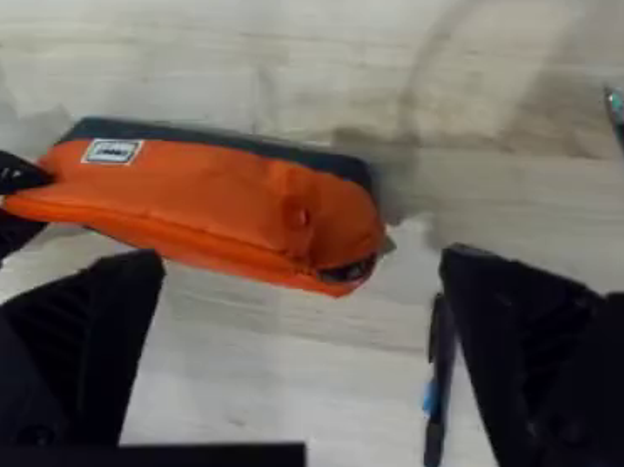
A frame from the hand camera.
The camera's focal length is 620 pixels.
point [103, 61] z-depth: 41 cm
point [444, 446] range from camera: 42 cm
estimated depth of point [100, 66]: 41 cm
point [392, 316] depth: 40 cm
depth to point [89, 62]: 42 cm
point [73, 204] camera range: 33 cm
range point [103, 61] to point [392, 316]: 26 cm
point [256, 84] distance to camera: 39 cm
